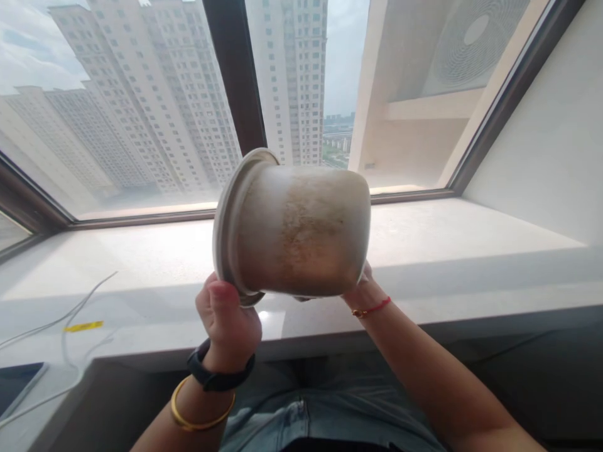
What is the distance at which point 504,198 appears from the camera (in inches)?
26.24

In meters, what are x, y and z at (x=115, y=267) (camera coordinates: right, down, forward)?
(-0.492, 0.146, 0.470)

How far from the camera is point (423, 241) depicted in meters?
0.53

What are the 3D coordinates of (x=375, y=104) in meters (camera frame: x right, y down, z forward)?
(0.433, -0.950, 1.176)

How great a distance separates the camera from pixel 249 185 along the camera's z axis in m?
0.16

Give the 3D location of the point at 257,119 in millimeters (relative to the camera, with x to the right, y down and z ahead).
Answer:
(-115, -365, 486)

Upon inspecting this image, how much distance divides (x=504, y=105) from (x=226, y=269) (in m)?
0.87

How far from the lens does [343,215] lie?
15.0cm

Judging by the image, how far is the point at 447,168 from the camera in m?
0.81

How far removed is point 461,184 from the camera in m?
0.74

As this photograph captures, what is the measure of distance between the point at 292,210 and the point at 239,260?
0.234 feet

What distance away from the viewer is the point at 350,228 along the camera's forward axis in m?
0.15

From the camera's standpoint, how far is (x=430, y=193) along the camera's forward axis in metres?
0.78

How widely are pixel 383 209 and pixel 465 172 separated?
1.084 feet

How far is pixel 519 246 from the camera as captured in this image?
531 mm
